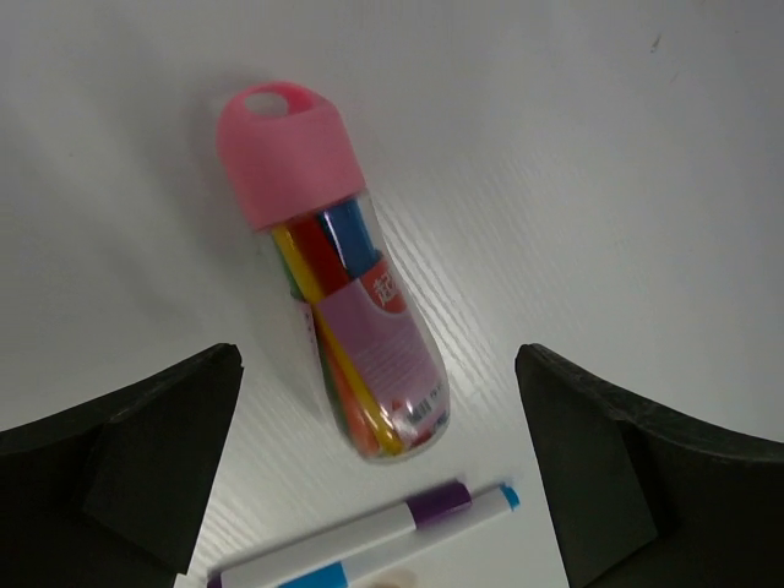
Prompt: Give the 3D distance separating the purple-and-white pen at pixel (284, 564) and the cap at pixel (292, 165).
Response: 16.5 centimeters

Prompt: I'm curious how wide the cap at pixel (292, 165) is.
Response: 3.9 centimeters

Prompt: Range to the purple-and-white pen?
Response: 20.3 centimeters

